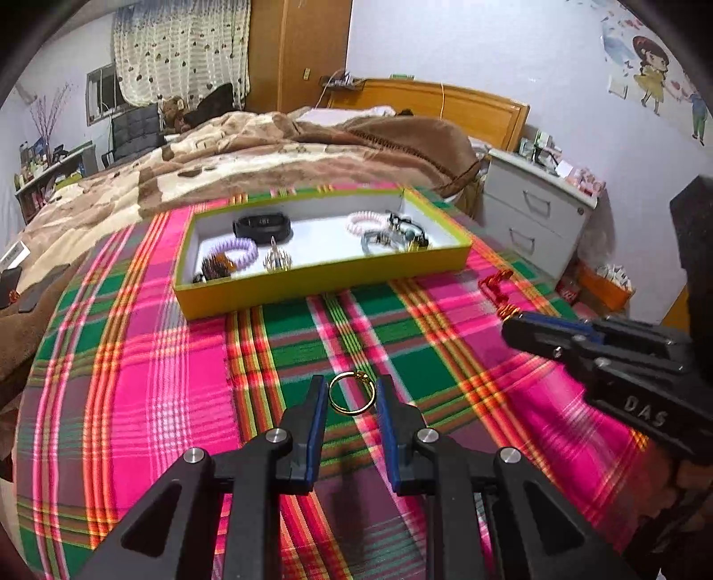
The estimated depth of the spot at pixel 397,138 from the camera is 855 millimeters.
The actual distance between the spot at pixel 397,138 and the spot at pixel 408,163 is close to 184 millimeters.
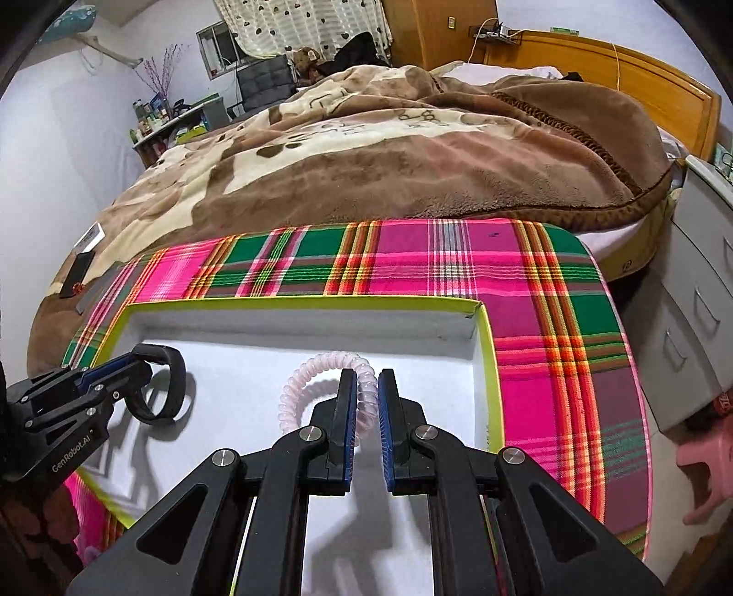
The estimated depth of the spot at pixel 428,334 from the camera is 146 millimeters.
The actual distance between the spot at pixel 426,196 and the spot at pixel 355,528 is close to 369 millimeters.
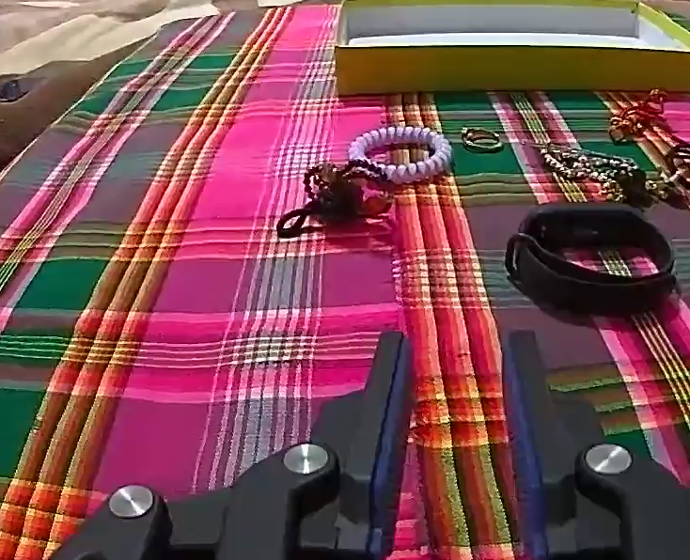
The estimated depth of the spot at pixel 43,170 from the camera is 321 millimeters.
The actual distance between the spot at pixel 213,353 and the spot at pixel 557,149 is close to 213 millimeters.
